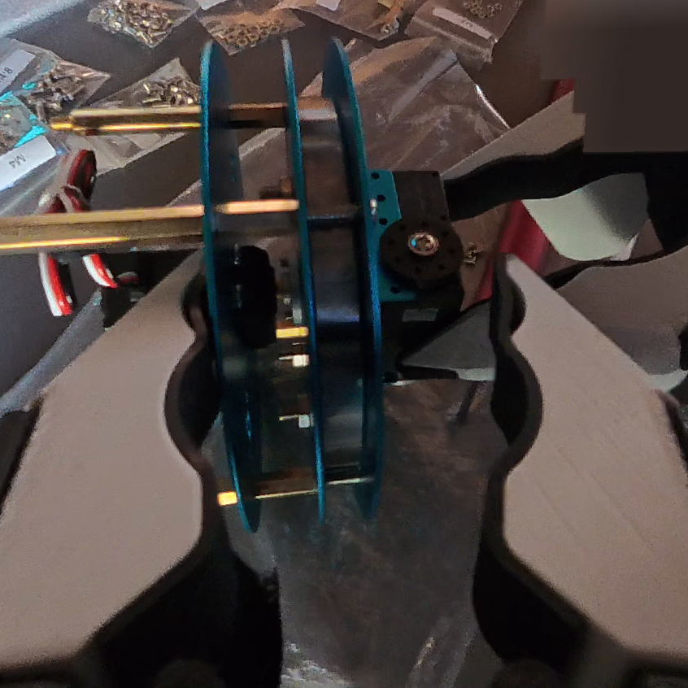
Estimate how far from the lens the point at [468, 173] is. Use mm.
Close to 173 mm.
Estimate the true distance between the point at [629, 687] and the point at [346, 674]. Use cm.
It comes to 14.0 cm.
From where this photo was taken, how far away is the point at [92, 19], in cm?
It's roughly 30.0 cm from the lens.
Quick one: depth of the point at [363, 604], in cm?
The camera is 19.5 cm from the point at [363, 604].
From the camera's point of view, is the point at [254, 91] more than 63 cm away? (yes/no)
no
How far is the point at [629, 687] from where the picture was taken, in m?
I'd estimate 0.063 m.
